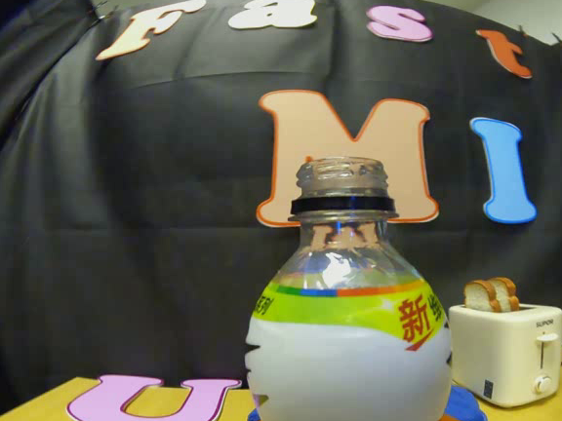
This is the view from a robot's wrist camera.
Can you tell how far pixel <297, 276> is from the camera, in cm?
About 8.8 centimetres

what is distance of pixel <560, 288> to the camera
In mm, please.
About 536 millimetres

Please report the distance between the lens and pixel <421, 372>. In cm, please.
About 6.4 centimetres

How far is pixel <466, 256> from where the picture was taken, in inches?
About 23.2 inches

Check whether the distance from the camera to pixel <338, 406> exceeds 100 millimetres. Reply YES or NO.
NO

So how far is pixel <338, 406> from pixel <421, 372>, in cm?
About 2.4 centimetres

